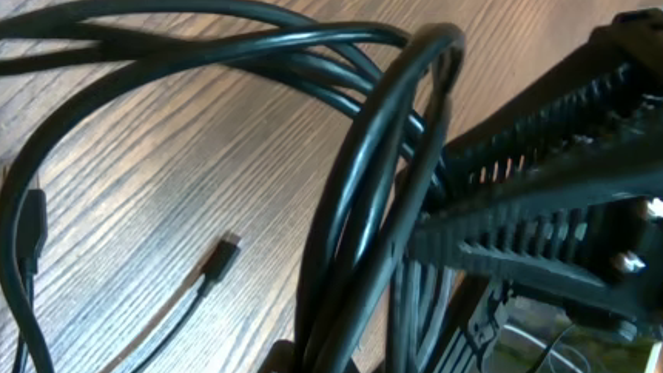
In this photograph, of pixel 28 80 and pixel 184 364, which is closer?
pixel 28 80

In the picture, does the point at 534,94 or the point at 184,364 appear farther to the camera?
the point at 184,364

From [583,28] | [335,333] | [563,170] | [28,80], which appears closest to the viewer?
[335,333]

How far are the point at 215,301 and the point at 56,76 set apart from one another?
0.152 m

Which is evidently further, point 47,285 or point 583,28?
point 583,28

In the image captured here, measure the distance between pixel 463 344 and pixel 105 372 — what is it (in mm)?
337

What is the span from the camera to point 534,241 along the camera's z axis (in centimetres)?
14.7

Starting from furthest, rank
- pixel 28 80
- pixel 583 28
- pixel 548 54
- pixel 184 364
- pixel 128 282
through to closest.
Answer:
pixel 583 28
pixel 548 54
pixel 184 364
pixel 128 282
pixel 28 80

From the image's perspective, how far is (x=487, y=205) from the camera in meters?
0.136

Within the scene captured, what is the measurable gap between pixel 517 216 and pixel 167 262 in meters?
0.198

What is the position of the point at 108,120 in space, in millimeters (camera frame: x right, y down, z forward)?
(-108, -32, 240)

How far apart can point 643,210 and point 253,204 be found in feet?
0.721

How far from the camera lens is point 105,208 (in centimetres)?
24.4

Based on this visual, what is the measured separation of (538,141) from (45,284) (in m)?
0.218

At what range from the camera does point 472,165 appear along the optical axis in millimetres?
154

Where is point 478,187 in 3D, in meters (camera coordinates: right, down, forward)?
(0.042, 0.000, 0.144)

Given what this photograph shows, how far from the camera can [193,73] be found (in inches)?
10.57

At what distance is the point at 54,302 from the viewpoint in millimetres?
233

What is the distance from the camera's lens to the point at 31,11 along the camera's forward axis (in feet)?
0.650

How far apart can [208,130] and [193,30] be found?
0.054m

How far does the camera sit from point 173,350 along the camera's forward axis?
0.928ft

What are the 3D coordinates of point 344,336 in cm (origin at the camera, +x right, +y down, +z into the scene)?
(0.2, 2.1, 6.9)

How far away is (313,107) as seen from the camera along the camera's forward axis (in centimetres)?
33.5
